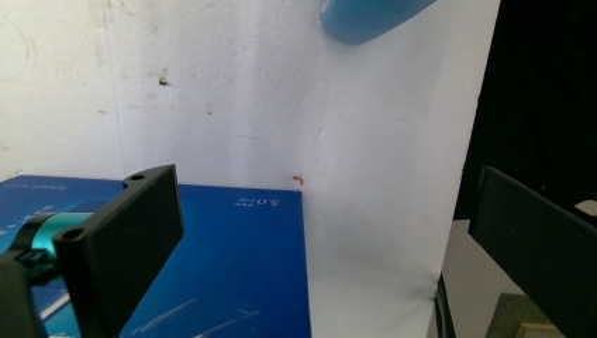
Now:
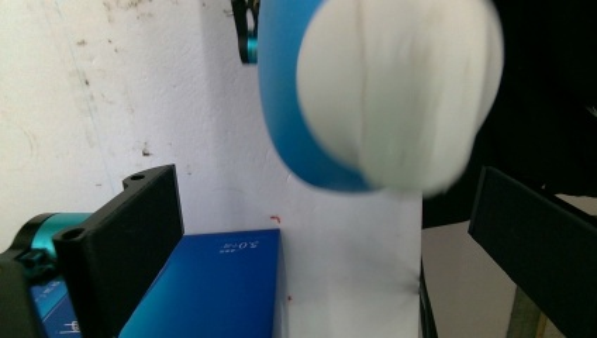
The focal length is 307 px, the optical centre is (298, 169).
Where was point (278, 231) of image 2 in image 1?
[299, 194]
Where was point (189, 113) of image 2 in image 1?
[221, 41]
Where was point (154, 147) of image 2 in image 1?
[174, 76]
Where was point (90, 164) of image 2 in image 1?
[96, 85]
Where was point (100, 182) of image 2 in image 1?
[104, 109]
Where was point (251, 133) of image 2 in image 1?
[288, 75]
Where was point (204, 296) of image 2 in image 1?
[221, 245]
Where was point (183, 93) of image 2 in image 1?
[218, 16]
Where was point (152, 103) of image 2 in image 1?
[180, 23]
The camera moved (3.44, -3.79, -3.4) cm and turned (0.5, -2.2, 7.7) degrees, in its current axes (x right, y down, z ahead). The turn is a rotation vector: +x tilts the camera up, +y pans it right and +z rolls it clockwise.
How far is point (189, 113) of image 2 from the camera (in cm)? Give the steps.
Match in image 1: (221, 41)
Lens distortion: small
Corrected for the turn = (221, 41) rotated by (-0.5, 2.2, -7.7) degrees = (218, 56)
Disparity in y = 56 − 113 = -57 px
Pixels from centre = 56 − 169 = -113 px
Depth = (focal length × move down − pixels from centre × move ahead) ÷ disparity = (307 × (-3.79) − (-113) × (-3.4)) ÷ (-57) = (-1163.53 − 384.2) ÷ (-57) = -1547.73 ÷ (-57) = 27.2 cm
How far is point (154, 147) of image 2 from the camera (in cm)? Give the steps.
Match in image 1: (174, 76)
Lens distortion: small
Corrected for the turn = (174, 76) rotated by (-0.5, 2.2, -7.7) degrees = (177, 97)
Disparity in y = 97 − 147 = -50 px
Pixels from centre = 97 − 169 = -72 px
Depth = (focal length × move down − pixels from centre × move ahead) ÷ disparity = (307 × (-3.79) − (-72) × (-3.4)) ÷ (-50) = (-1163.53 − 244.8) ÷ (-50) = -1408.33 ÷ (-50) = 28.2 cm
